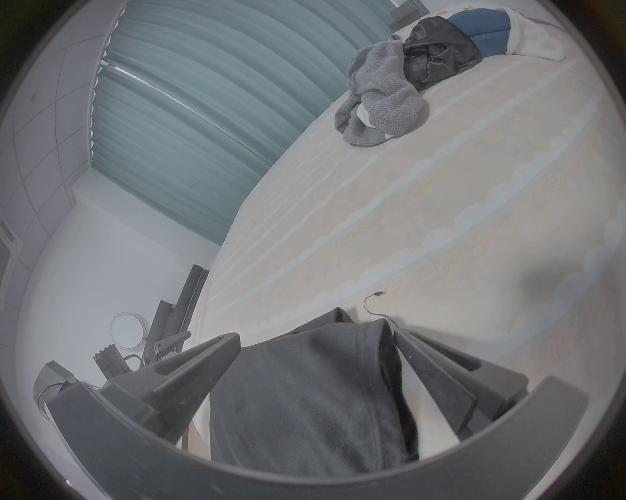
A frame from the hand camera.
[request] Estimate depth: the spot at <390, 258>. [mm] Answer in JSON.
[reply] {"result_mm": 128}
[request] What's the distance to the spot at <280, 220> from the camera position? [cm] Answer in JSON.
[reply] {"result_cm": 37.0}
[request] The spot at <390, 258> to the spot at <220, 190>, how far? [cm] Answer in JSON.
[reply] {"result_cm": 202.3}
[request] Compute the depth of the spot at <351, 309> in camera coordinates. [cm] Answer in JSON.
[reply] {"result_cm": 13.3}
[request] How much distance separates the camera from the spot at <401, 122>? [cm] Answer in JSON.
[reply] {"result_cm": 16.6}
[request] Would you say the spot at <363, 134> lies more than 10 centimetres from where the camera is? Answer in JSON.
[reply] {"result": true}
